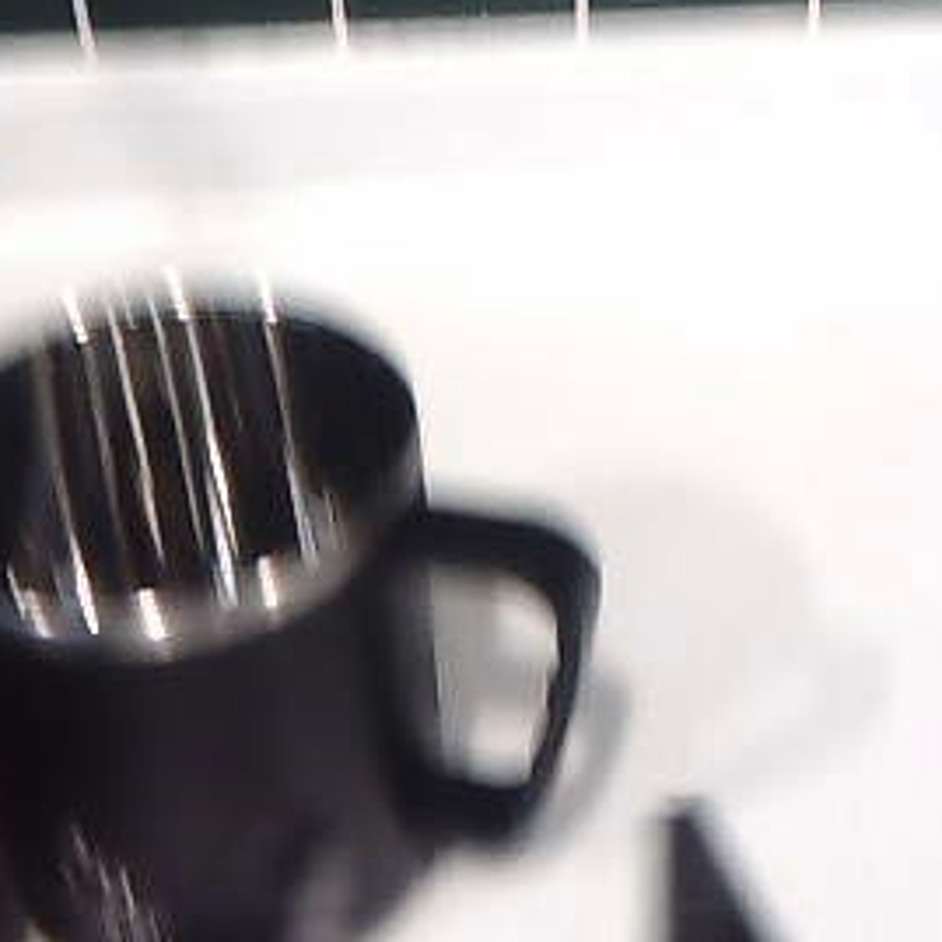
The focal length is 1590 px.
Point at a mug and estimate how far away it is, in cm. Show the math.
Position in the image: (176, 537)
Edge pixels: (159, 284), (368, 919)
Apparent size = √((368 − 159)² + (919 − 284)²) = 669 px
Physical size ≈ 12.7 cm
Distance = focal length × physical size / apparent size = 1590 × 12.7 / 669 = 30.2 cm
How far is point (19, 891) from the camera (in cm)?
29.2
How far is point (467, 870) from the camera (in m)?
0.320
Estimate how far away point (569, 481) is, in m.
0.416
